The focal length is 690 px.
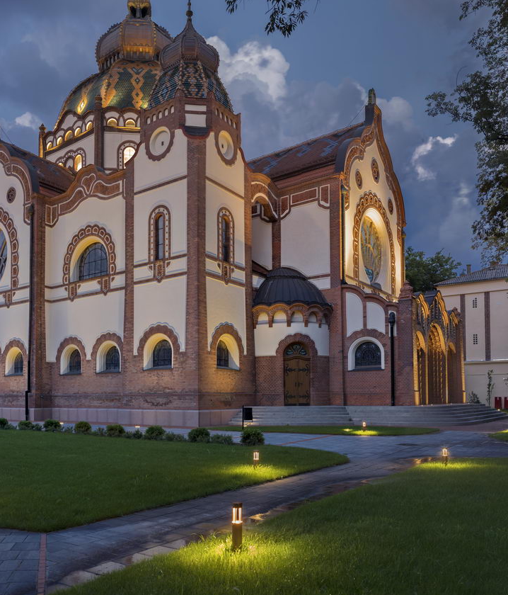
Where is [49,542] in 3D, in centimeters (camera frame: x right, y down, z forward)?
(-228, 268, 791)

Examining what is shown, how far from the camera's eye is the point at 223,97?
32.6 metres

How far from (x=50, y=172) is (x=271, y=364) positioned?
1626 centimetres

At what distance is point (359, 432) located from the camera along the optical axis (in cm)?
2502

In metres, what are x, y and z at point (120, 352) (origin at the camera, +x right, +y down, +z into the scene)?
(-5.75, 2.29, 29.77)

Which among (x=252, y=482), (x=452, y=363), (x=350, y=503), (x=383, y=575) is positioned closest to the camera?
(x=383, y=575)

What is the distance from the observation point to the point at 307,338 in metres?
30.2

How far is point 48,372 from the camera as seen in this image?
32.8 meters

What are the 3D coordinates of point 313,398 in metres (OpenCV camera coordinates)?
(2.43, 4.12, 30.40)

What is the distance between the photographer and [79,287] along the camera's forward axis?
31.7 meters

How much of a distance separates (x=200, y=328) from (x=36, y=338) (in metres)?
10.2

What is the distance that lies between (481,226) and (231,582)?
1150cm

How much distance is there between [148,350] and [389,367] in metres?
10.0

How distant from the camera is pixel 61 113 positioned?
135ft

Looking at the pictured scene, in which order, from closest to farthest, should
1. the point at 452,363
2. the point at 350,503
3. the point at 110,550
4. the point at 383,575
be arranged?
1. the point at 383,575
2. the point at 110,550
3. the point at 350,503
4. the point at 452,363

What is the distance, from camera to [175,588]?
5.95m

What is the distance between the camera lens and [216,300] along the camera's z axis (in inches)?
1101

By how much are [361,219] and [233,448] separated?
18.1m

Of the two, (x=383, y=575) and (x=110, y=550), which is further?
(x=110, y=550)

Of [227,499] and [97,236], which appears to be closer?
[227,499]

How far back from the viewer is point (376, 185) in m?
36.1

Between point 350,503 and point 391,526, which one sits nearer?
point 391,526

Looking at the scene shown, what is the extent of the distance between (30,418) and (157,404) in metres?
7.79
